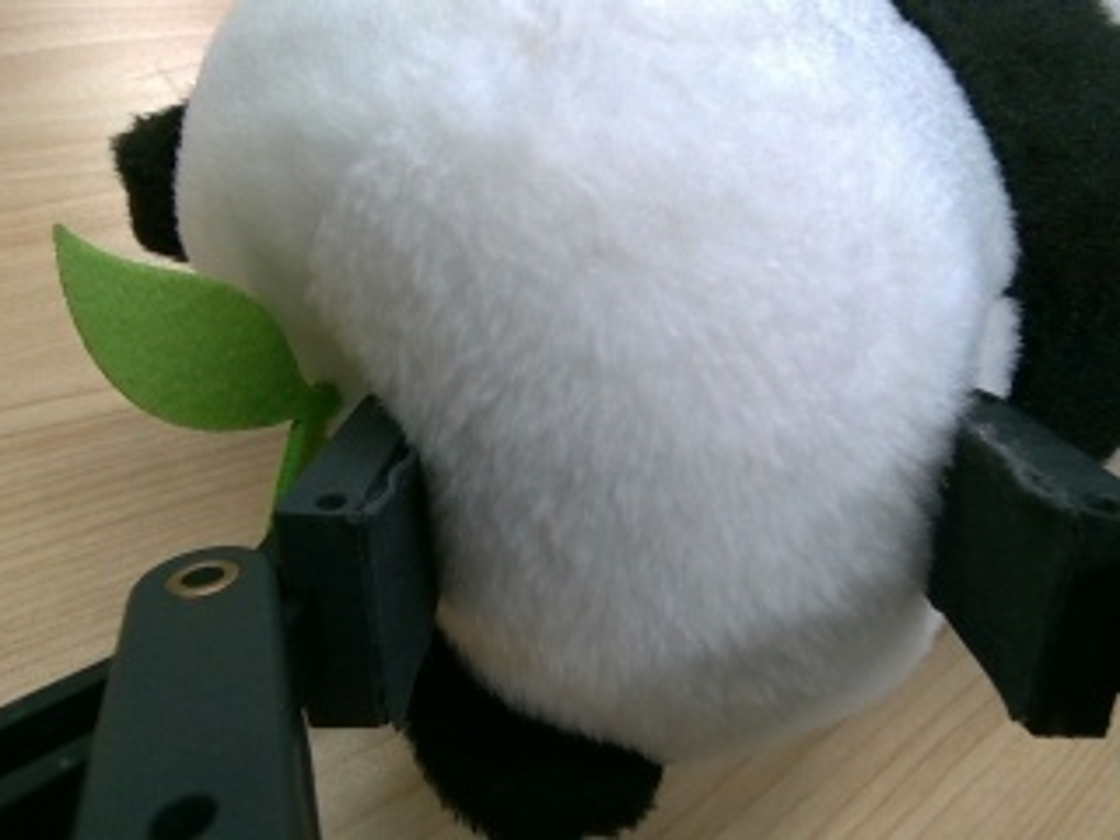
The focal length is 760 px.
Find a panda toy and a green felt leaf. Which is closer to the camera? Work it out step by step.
Panda toy: pixel (673, 236), depth: about 7.9 cm
Green felt leaf: pixel (183, 341), depth: about 10.0 cm
Compare the depths: 7.9 < 10.0
Answer: panda toy
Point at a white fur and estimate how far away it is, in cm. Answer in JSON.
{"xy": [617, 222], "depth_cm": 7.9}
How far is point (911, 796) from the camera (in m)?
0.149
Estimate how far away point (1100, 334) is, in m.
0.112
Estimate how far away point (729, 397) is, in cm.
7.9
